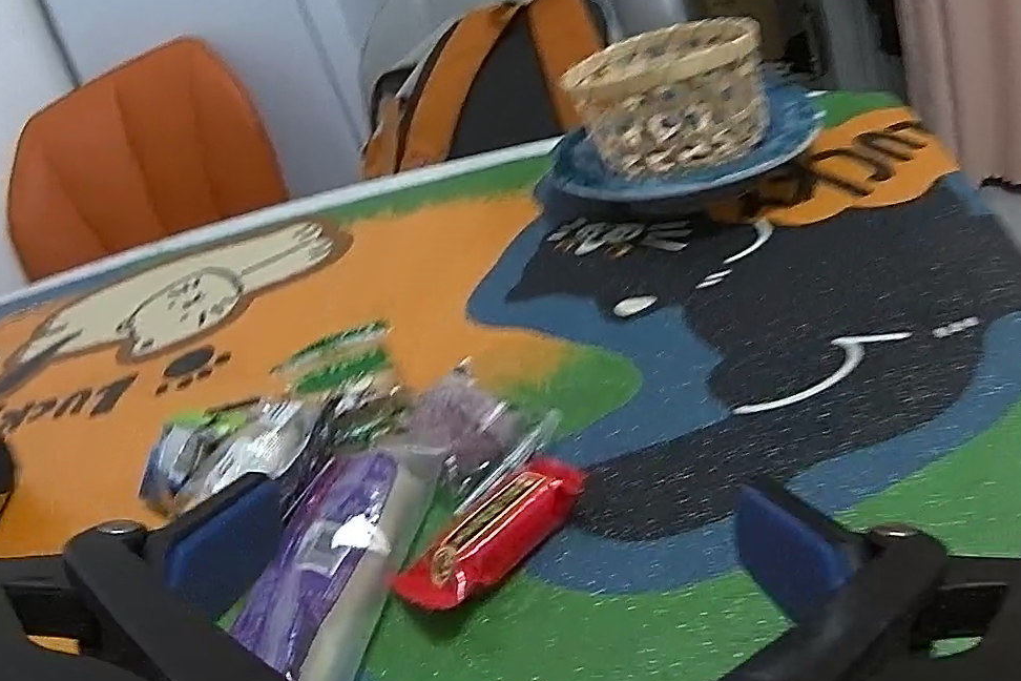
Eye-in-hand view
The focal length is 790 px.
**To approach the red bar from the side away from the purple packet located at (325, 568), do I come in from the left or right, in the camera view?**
Right.

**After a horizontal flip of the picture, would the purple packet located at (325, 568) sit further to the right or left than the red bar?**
Right.

